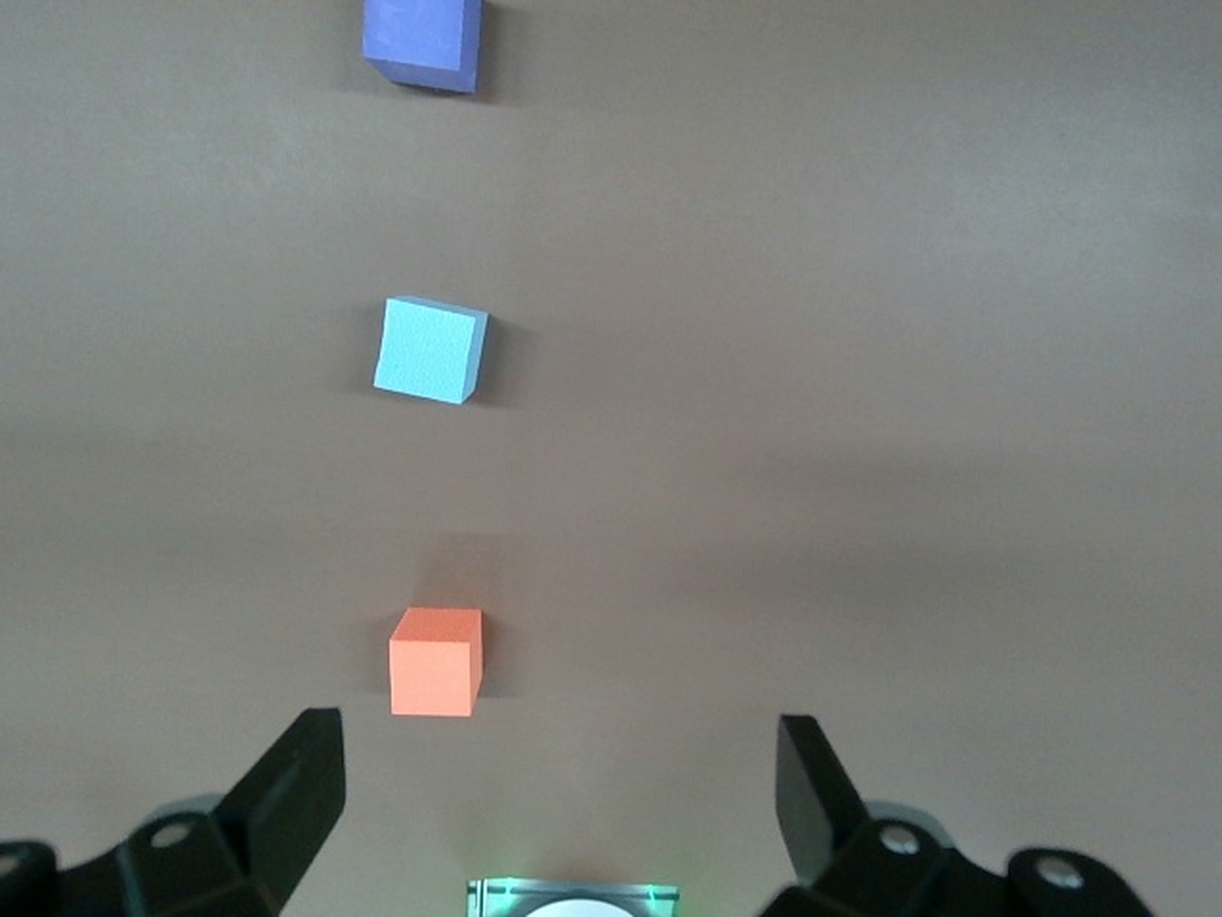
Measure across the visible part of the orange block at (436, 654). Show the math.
Actual size ≈ 8.3 cm
Opposite edges: (436, 608), (436, 715)
Size in the image = 715 - 608 = 107 px
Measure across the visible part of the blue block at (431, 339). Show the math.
Actual size ≈ 6.4 cm
Opposite edges: (420, 397), (439, 303)
Size in the image = √((439 - 420)² + (397 - 303)²) = 96 px
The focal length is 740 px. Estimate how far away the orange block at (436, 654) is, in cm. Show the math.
Distance = focal length · actual size / size in the image = 740 · 8.3 / 107 = 57.4 cm
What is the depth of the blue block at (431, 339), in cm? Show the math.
Distance = focal length · actual size / size in the image = 740 · 6.4 / 96 = 49.3 cm
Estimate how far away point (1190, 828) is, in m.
0.69
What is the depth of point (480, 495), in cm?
58.6
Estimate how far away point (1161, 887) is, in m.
0.70
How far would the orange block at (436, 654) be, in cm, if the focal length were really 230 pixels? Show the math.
Distance = focal length · actual size / size in the image = 230 · 8.3 / 107 = 17.8 cm
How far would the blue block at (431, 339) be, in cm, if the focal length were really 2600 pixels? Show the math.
Distance = focal length · actual size / size in the image = 2600 · 6.4 / 96 = 173.3 cm
